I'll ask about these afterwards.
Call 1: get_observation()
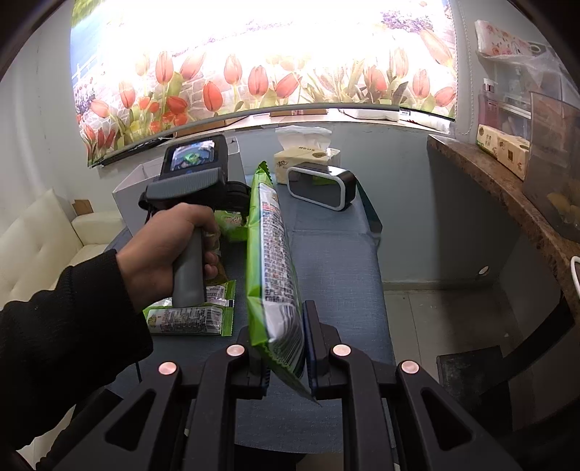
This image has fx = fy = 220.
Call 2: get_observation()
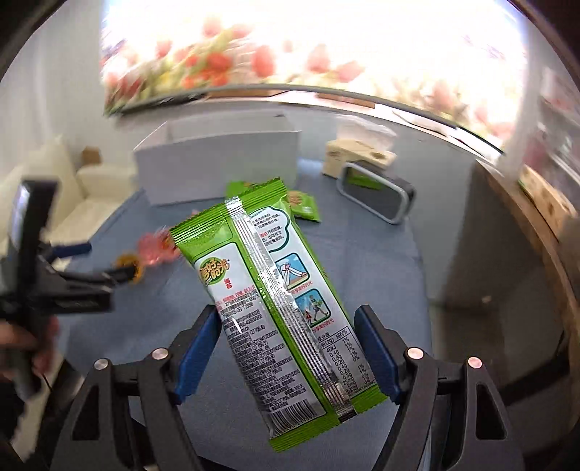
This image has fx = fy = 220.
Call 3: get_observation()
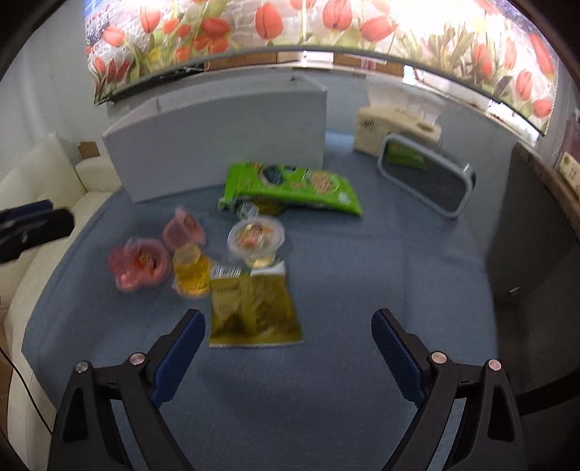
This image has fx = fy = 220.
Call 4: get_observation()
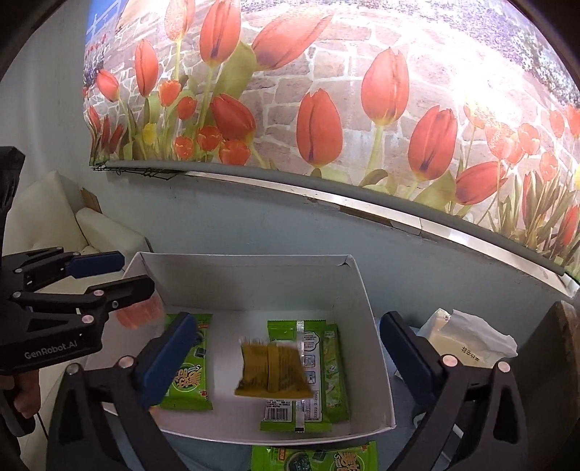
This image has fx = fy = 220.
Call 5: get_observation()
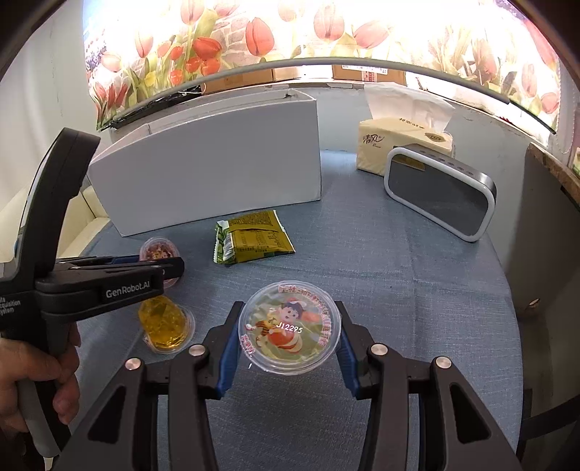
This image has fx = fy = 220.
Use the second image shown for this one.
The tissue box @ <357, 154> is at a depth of 39 centimeters.
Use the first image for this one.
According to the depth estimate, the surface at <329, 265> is 30 centimeters from the camera.
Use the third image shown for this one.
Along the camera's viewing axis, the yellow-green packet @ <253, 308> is 15 centimeters out.
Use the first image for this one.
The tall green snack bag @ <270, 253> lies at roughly 9 centimeters from the camera.
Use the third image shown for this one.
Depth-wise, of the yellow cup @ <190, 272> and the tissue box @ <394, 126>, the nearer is the yellow cup.
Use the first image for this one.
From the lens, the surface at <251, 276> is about 8 centimeters away.
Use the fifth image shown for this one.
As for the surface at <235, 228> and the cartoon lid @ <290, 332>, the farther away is the surface at <235, 228>.
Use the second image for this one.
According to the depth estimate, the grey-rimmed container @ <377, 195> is 35 centimeters from the camera.
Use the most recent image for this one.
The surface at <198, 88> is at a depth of 46 centimeters.
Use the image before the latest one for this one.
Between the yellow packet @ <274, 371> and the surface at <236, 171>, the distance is 28 centimeters.
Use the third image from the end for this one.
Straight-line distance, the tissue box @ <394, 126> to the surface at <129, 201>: 41 centimeters.
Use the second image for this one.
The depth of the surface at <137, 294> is 24 centimeters.
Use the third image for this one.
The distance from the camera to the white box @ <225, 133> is 22 centimeters.
